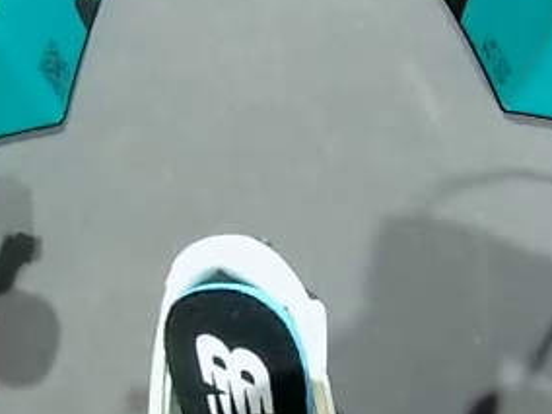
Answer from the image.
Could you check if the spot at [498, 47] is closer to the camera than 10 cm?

No

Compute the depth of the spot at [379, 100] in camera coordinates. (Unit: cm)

That's 33.6 cm.

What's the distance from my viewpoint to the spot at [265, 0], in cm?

39.8 cm, roughly.

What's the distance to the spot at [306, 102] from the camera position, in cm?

33.4 cm, roughly.

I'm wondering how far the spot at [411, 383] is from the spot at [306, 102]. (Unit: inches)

My estimate is 9.0 in.

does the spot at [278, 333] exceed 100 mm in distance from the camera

Yes

